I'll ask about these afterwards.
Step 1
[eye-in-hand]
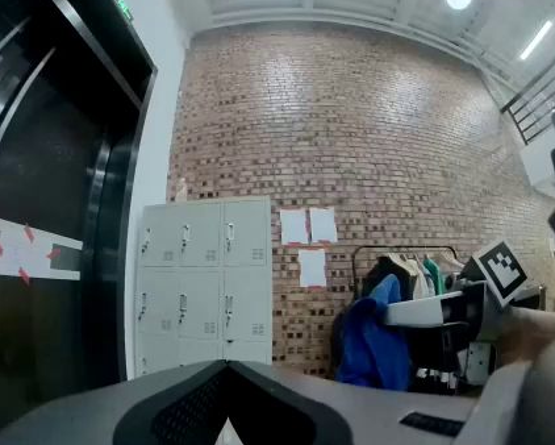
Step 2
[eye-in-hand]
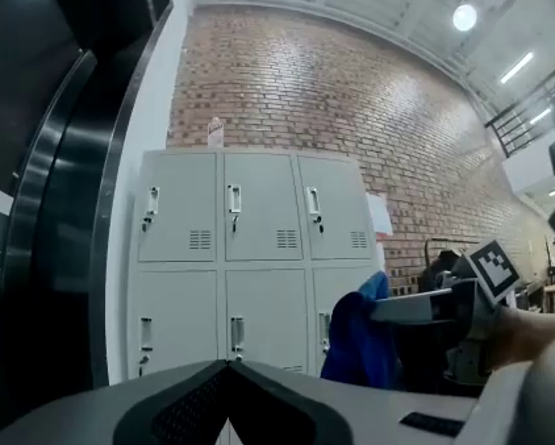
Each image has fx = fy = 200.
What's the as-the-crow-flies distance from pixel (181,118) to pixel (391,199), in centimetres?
About 166.9 centimeters, straight-line.

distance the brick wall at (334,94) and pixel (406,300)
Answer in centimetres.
Around 217.0 centimeters.

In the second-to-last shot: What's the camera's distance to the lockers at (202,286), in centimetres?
I'd say 110.8 centimeters.

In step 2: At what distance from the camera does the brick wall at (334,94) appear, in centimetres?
About 185.8 centimeters.

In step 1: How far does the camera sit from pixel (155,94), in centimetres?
It's about 162.2 centimeters away.

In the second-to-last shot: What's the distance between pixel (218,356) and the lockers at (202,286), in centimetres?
Roughly 45.0 centimeters.

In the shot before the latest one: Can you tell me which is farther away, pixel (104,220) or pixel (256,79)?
Pixel (256,79) is further.

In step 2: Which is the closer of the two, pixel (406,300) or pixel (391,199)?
Pixel (406,300), by the look of it.

